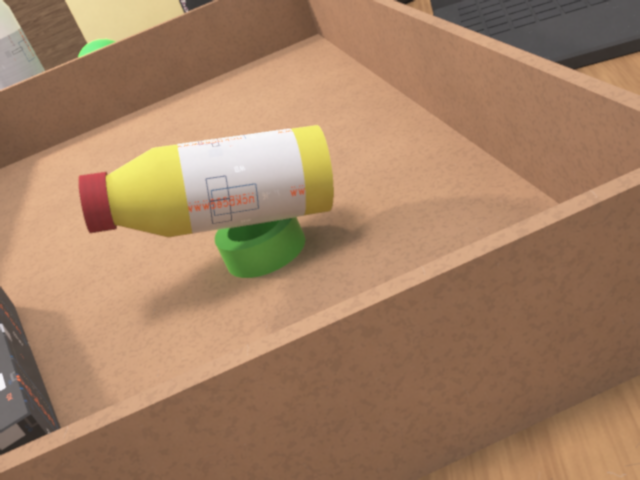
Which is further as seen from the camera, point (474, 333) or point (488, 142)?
point (488, 142)

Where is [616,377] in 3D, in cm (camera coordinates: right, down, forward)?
(10.3, 4.8, 24.0)

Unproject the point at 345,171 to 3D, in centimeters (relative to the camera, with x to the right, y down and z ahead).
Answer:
(1.7, -4.4, 45.0)

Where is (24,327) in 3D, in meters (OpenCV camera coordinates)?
(-0.179, 0.053, 0.420)

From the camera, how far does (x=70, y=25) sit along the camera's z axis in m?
3.23

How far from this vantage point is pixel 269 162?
0.35 metres

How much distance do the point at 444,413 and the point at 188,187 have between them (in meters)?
0.17

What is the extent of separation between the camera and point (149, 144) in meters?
0.63

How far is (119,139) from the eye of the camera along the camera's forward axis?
67.9cm

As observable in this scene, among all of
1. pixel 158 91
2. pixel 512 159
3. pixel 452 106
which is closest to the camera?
pixel 512 159

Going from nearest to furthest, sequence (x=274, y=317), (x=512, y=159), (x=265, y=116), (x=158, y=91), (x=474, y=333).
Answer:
(x=474, y=333)
(x=274, y=317)
(x=512, y=159)
(x=265, y=116)
(x=158, y=91)

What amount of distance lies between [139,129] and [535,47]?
38.4 centimetres

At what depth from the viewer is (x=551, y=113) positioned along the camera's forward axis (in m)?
0.31

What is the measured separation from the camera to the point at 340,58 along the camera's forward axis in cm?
65.6

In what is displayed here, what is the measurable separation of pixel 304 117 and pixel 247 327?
0.851 ft

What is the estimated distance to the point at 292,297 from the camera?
350 mm

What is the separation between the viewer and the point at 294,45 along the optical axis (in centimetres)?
75.1

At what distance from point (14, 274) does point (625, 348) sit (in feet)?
1.34

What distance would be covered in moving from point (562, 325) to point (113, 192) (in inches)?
8.72

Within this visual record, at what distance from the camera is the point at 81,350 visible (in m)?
0.38

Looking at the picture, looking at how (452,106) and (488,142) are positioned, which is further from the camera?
(452,106)

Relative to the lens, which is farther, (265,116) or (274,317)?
(265,116)

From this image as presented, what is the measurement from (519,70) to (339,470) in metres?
0.20
